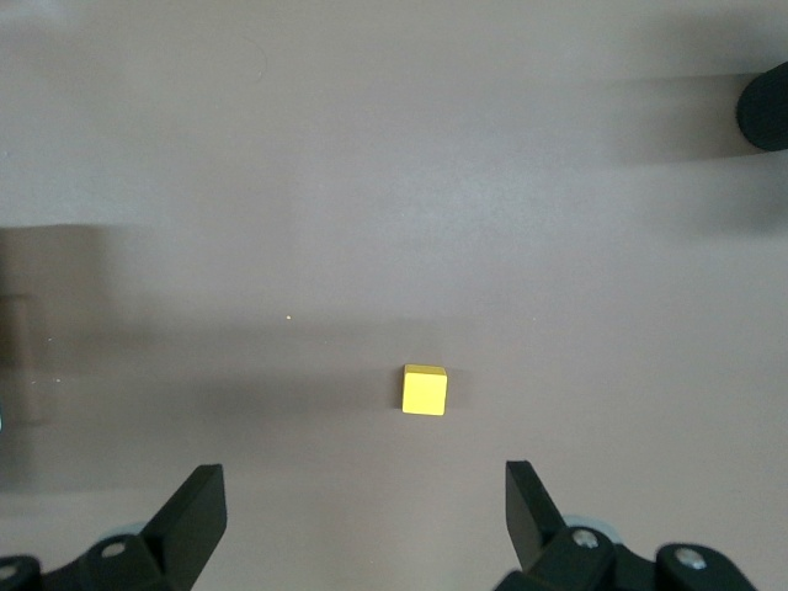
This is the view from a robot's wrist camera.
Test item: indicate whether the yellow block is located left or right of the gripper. right
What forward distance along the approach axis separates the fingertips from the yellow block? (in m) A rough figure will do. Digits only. 0.39
